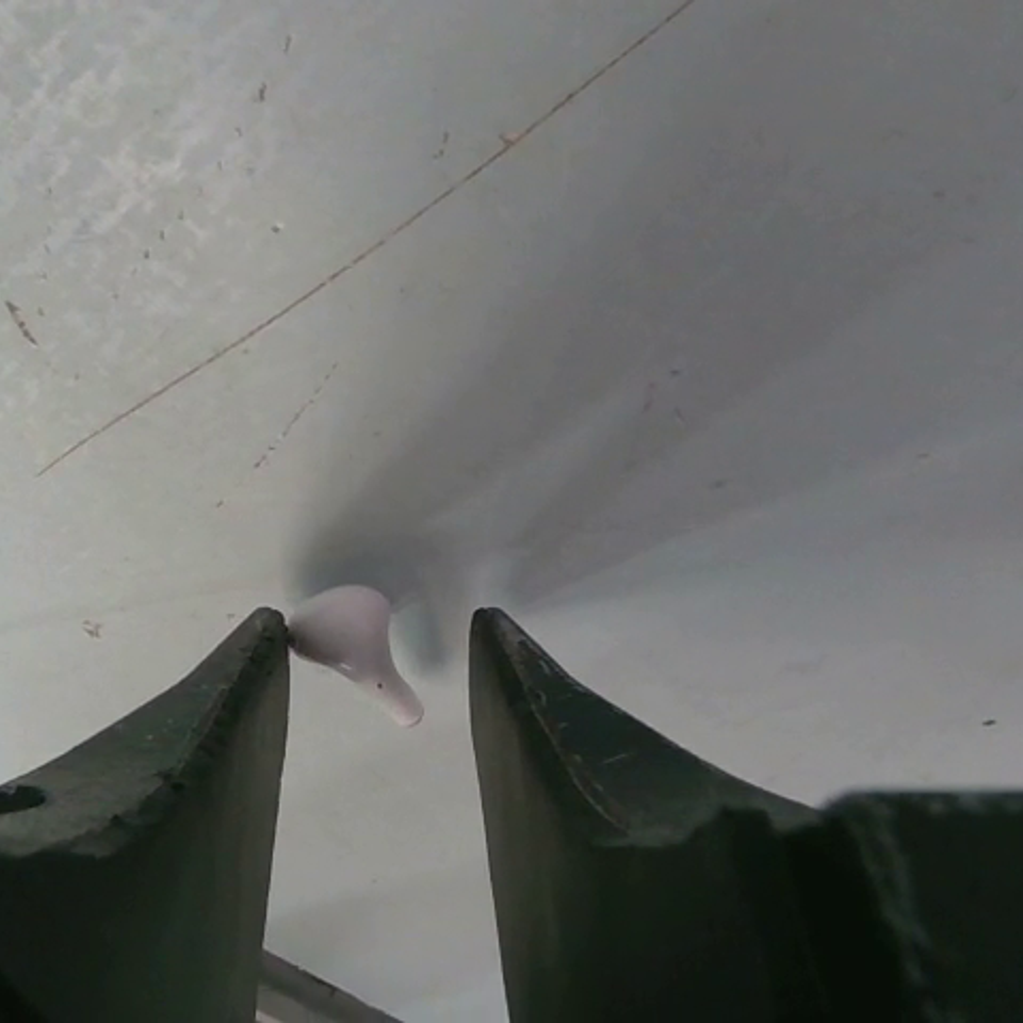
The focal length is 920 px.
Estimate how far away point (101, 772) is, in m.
0.082
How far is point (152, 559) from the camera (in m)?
0.152
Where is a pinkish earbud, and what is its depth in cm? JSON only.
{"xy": [342, 616], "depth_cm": 15.1}
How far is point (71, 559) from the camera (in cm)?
15.3
